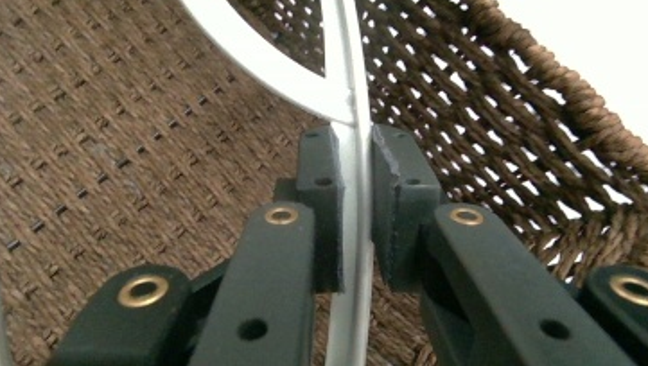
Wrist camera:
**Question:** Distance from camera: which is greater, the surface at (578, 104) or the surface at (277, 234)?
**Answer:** The surface at (578, 104)

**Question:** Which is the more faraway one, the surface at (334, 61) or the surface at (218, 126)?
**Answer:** The surface at (218, 126)

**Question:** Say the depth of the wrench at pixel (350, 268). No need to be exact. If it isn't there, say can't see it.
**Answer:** can't see it

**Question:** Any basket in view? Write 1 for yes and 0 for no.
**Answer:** 1

